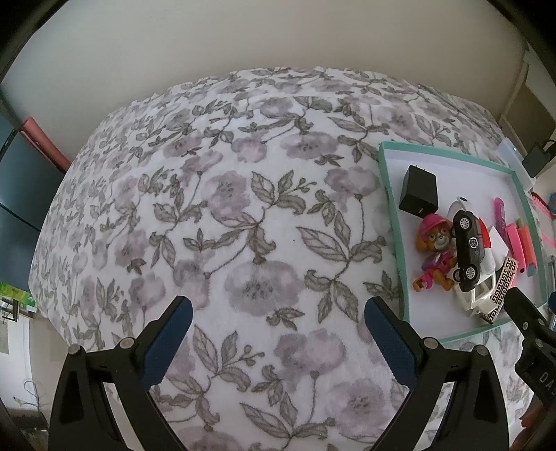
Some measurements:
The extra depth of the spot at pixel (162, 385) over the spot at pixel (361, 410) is 0.032 m.
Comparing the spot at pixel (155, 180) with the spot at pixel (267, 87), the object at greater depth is the spot at pixel (267, 87).
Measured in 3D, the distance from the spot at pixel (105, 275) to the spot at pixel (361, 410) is 0.376 m.
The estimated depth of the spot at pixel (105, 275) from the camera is 0.245 m.
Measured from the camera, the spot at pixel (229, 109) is 0.330 m away.
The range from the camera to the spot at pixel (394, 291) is 0.187 m.
